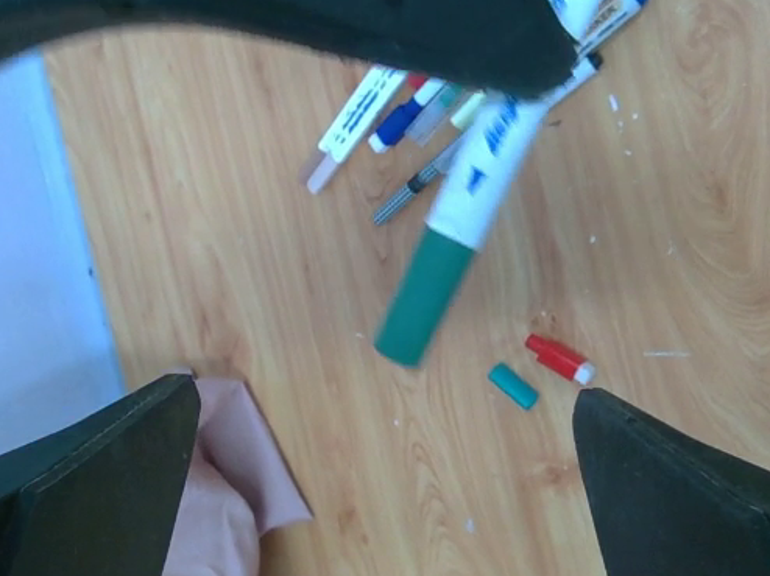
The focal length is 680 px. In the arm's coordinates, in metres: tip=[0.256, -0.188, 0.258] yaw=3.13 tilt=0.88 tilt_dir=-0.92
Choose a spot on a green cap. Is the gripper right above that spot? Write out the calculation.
Green cap: pixel (427, 288)
Going straight down, the gripper lands at: (677, 273)
Error right in the picture ≈ 0.006 m, after correcting for the viewing angle (in raw pixels, the point is left of the landing spot)
Error up in the picture ≈ 0.024 m, after correcting for the viewing angle (in raw pixels, the point is below the landing spot)
Picture right, in the arm's axes = (cos(yaw), sin(yaw)) = (cos(3.13), sin(3.13)) = (-1.000, 0.012)
Picture up, in the arm's axes = (-sin(yaw), cos(yaw)) = (-0.012, -1.000)
Move = error right × picture right + error up × picture up = 0.006 × (-1.000, 0.012) + 0.024 × (-0.012, -1.000) = (-0.006, -0.024) m
Goal = tip + move = (0.256, -0.188) + (-0.006, -0.024) = (0.250, -0.212) m
Distance to move = √((-0.006)² + (-0.024)²) = 0.025 m
Lined up (within 0.02 m)? 0.025 ≥ 0.02, so no
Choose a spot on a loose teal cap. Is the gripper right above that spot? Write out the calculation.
Loose teal cap: pixel (512, 386)
Going straight down, the gripper lands at: (677, 273)
Error right in the picture ≈ -0.082 m
Error up in the picture ≈ -0.075 m
Picture right, in the arm's axes = (cos(yaw), sin(yaw)) = (cos(3.13), sin(3.13)) = (-1.000, 0.012)
Picture up, in the arm's axes = (-sin(yaw), cos(yaw)) = (-0.012, -1.000)
Move = error right × picture right + error up × picture up = -0.082 × (-1.000, 0.012) + (-0.075) × (-0.012, -1.000) = (0.083, 0.074) m
Goal = tip + move = (0.256, -0.188) + (0.083, 0.074) = (0.339, -0.114) m
Distance to move = √(0.083² + 0.074²) = 0.111 m
Lined up (within 0.02 m)? 0.111 ≥ 0.02, so no
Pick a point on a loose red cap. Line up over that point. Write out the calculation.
Loose red cap: pixel (558, 360)
Going straight down, the gripper lands at: (677, 273)
Error right in the picture ≈ -0.053 m
Error up in the picture ≈ -0.053 m
Picture right, in the arm's axes = (cos(yaw), sin(yaw)) = (cos(3.13), sin(3.13)) = (-1.000, 0.012)
Picture up, in the arm's axes = (-sin(yaw), cos(yaw)) = (-0.012, -1.000)
Move = error right × picture right + error up × picture up = -0.053 × (-1.000, 0.012) + (-0.053) × (-0.012, -1.000) = (0.054, 0.052) m
Goal = tip + move = (0.256, -0.188) + (0.054, 0.052) = (0.310, -0.136) m
Distance to move = √(0.054² + 0.052²) = 0.075 m
Already lined up (within 0.02 m)? 0.075 ≥ 0.02, so no
